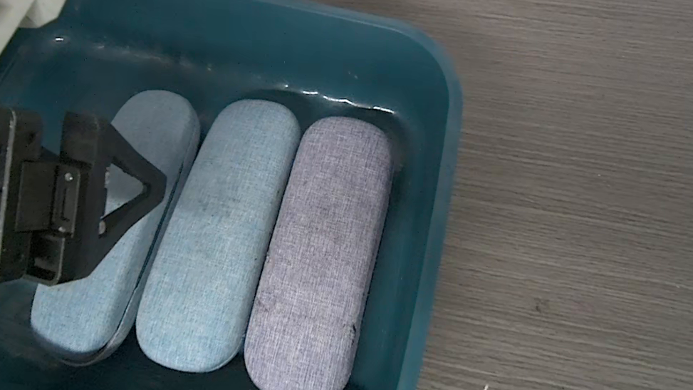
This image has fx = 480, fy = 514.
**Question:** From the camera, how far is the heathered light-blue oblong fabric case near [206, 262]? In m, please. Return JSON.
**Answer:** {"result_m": 0.263}

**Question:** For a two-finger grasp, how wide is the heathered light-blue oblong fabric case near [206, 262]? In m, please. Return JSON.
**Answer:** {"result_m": 0.060}

